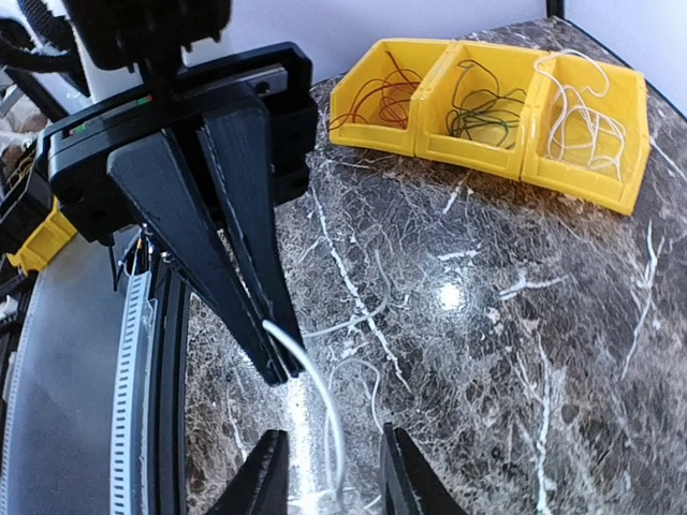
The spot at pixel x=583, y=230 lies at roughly 30.7 cm from the camera.
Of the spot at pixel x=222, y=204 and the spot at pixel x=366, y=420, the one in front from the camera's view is the spot at pixel x=222, y=204.
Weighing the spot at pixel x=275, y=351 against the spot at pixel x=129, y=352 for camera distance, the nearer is the spot at pixel x=275, y=351.
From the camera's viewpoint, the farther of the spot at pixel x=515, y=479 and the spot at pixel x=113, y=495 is the spot at pixel x=113, y=495.
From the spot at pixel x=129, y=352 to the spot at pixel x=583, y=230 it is 55.5 cm.
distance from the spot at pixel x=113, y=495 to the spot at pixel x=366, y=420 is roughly 32.8 cm
